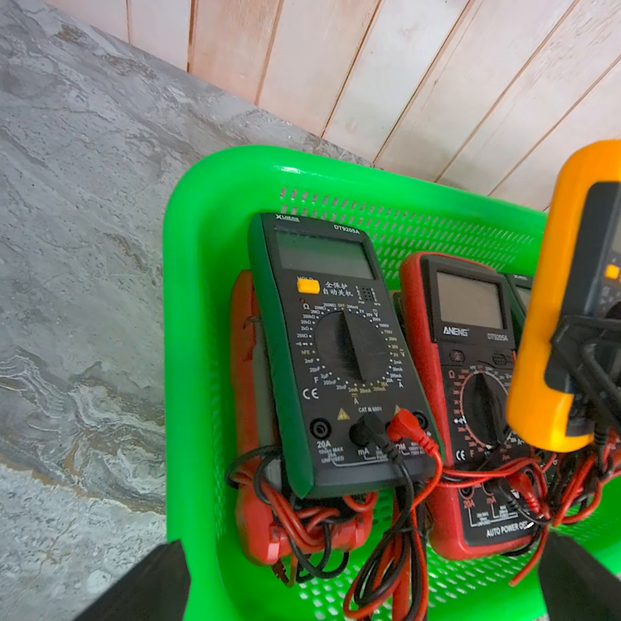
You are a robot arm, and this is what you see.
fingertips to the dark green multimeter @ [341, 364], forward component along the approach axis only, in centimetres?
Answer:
10.6 cm
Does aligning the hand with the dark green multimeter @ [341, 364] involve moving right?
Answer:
no
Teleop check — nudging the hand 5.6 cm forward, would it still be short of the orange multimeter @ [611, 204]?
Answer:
yes
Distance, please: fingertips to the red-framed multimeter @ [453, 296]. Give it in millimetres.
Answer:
195 mm
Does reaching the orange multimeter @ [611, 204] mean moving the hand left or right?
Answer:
right
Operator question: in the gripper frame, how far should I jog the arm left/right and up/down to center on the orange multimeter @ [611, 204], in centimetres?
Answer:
right 10.6 cm / up 6.4 cm
